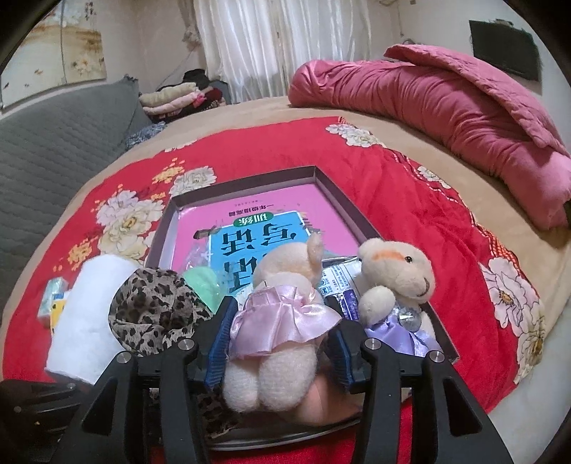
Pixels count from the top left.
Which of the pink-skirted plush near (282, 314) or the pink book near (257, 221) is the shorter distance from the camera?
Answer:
the pink-skirted plush
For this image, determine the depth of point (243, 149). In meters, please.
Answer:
0.496 meters
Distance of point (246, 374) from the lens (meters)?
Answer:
0.082 meters
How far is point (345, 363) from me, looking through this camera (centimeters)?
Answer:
7.0 centimeters
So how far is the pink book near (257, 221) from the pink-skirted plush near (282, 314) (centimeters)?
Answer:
19.3 centimeters
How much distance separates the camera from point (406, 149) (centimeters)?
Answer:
43.2 centimeters
